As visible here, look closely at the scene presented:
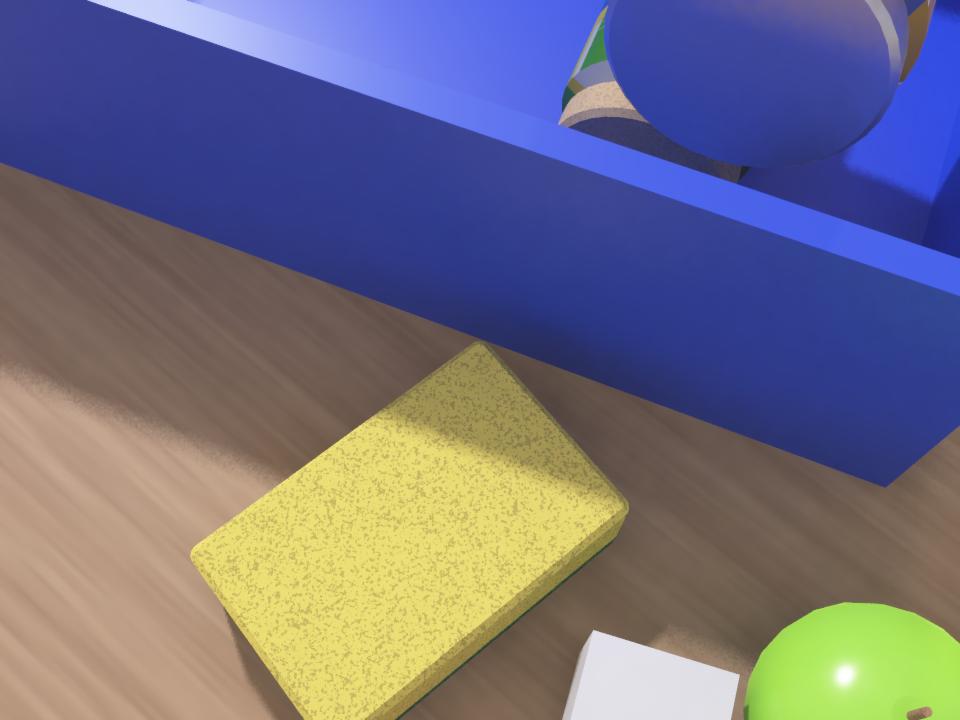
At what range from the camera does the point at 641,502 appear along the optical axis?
357mm

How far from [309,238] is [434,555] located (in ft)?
0.382

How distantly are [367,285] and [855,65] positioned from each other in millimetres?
178

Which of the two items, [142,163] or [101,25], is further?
[142,163]

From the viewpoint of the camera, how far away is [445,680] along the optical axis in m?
0.331

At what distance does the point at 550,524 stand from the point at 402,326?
0.329 feet

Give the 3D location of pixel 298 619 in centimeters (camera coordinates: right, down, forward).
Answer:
(-5.1, 7.3, 30.5)

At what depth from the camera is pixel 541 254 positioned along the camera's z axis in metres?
0.312

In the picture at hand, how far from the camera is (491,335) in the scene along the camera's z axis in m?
0.374

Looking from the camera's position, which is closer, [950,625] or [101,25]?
[101,25]

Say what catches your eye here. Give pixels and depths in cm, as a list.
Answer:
- sponge (411, 542): 31.4 cm

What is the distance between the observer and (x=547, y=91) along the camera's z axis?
0.419 m

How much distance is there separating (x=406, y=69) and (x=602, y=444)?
16.7 centimetres

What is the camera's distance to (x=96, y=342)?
1.240 ft

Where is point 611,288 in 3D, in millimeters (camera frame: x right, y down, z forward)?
(38, -21, 313)

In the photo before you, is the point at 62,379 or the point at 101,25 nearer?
the point at 101,25

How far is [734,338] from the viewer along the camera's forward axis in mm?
311

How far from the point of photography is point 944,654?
0.927 ft
